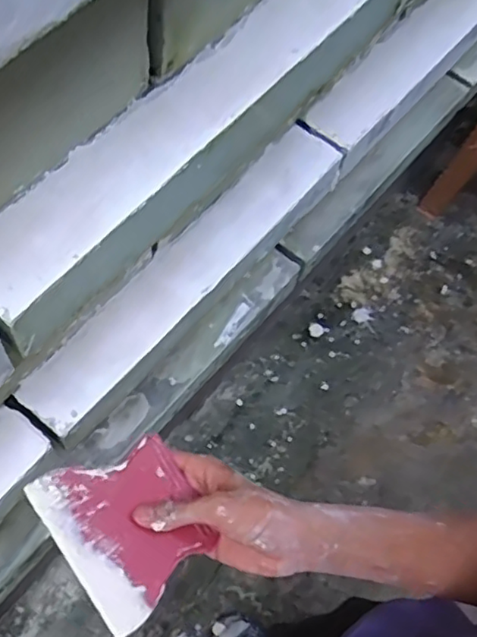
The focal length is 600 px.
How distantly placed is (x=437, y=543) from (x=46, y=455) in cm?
47.1

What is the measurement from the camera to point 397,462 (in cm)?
160.0

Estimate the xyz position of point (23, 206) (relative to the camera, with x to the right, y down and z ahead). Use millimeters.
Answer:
(-189, -96, 532)

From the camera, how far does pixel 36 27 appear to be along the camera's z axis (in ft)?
1.110

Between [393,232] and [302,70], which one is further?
[393,232]

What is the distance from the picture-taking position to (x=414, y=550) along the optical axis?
42.5 centimetres

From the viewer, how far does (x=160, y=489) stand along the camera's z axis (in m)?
0.437

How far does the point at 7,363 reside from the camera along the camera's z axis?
515 millimetres

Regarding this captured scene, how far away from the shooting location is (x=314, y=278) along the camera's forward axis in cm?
182.1

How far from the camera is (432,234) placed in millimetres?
1939

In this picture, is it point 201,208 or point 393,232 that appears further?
point 393,232

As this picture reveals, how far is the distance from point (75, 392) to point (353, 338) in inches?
43.67

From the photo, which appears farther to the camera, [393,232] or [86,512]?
[393,232]

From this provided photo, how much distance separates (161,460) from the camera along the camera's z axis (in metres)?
0.444

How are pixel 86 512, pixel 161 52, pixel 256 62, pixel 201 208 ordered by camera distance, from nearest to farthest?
1. pixel 86 512
2. pixel 161 52
3. pixel 256 62
4. pixel 201 208

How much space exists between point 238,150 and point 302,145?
1.196 ft

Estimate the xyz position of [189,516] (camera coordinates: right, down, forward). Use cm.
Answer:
(-3.4, 14.0, 40.8)

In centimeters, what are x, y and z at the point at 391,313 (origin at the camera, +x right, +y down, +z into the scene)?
(41.8, 0.4, 178.1)

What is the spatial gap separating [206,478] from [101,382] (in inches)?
14.03

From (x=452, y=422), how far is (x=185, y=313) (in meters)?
1.083

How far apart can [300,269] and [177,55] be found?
2.213 feet

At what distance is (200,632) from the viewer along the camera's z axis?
1331mm

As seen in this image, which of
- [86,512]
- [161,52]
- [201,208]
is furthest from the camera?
[201,208]
